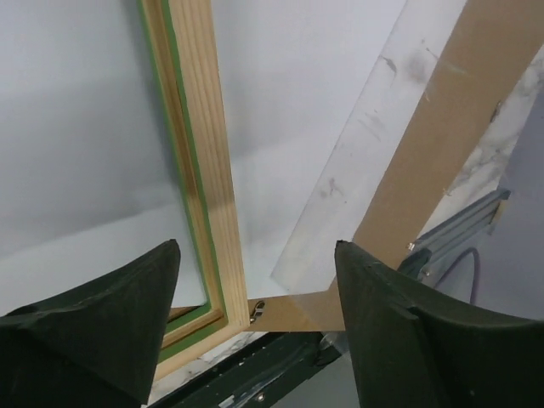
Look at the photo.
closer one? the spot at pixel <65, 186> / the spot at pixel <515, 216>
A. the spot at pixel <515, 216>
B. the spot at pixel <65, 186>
B. the spot at pixel <65, 186>

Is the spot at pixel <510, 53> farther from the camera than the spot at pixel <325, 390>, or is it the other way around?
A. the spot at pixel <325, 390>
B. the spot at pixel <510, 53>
A. the spot at pixel <325, 390>

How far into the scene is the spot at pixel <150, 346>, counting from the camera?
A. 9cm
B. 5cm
A. 9cm

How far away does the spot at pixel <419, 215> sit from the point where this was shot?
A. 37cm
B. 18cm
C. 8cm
A. 37cm

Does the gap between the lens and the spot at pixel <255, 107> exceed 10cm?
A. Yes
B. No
A. Yes

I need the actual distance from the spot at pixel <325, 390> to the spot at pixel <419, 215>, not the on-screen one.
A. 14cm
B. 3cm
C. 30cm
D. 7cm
C. 30cm

